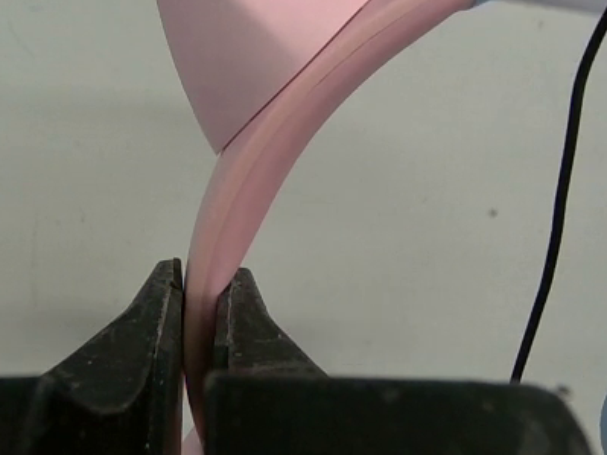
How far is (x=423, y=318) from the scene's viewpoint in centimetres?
43.8

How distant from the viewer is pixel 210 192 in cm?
11.8

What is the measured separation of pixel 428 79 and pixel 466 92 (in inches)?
1.32

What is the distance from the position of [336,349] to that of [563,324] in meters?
0.173

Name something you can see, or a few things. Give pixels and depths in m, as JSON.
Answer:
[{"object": "pink headband", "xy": [265, 116], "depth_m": 0.112}]

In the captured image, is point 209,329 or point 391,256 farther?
point 391,256

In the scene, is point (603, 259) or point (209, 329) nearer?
point (209, 329)

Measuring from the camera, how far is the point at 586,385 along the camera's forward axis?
448mm

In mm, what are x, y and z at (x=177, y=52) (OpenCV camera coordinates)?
(-27, -37, 122)

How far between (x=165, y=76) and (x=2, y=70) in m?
0.125

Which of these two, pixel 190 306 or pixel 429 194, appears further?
pixel 429 194

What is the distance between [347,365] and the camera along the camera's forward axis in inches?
16.30

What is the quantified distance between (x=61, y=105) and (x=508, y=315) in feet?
1.202

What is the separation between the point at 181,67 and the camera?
0.403 feet

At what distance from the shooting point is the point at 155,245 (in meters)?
0.412

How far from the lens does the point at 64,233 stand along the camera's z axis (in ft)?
1.313

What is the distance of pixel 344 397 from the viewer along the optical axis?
0.115ft

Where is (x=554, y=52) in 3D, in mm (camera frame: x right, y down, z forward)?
(221, -156, 555)
